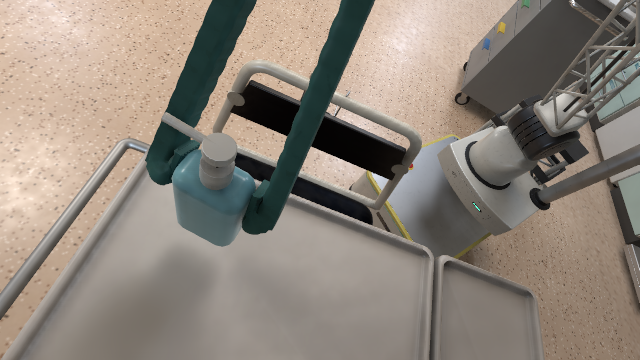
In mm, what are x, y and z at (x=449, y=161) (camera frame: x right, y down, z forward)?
(476, -68, 1174)

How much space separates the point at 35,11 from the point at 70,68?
378mm

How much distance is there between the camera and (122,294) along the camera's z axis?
0.394 metres

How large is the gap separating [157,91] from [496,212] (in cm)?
154.9

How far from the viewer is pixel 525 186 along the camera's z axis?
1.202 metres

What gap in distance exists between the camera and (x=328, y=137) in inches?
31.14

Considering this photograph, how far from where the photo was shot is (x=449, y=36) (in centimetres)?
270.6

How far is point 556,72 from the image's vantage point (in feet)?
6.069

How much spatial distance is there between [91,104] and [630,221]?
332.5cm

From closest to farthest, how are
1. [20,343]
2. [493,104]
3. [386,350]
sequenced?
[20,343], [386,350], [493,104]

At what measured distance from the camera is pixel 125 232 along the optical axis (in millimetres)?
426

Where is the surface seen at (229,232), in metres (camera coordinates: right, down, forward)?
(-0.099, 0.057, 0.347)

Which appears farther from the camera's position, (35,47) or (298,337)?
(35,47)

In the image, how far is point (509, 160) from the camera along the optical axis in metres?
1.053

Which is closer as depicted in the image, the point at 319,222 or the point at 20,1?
the point at 319,222

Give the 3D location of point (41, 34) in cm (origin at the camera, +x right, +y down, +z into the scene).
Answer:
(-128.3, -67.0, 147.0)

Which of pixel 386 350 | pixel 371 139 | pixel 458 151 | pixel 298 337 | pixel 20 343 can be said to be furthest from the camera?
pixel 458 151

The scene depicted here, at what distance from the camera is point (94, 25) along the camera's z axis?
1587 millimetres

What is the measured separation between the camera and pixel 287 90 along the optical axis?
1.814 meters

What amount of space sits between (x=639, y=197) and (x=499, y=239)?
1.204 m

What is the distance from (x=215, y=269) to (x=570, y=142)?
1051mm

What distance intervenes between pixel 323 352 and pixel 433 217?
41.61 inches

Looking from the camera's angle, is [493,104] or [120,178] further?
[493,104]
